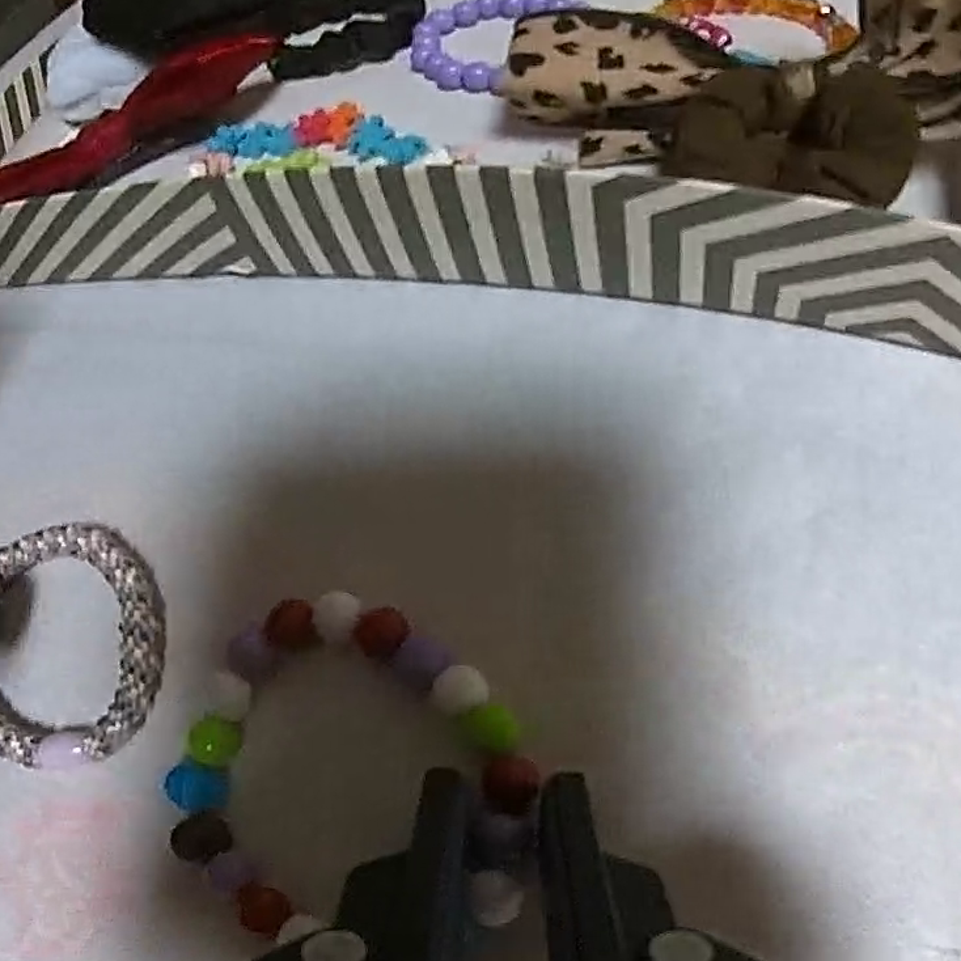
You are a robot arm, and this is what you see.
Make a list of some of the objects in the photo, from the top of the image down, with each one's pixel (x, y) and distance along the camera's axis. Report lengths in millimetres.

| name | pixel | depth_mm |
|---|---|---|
| leopard print bow | [570, 66] | 164 |
| brown fabric scrunchie | [856, 140] | 133 |

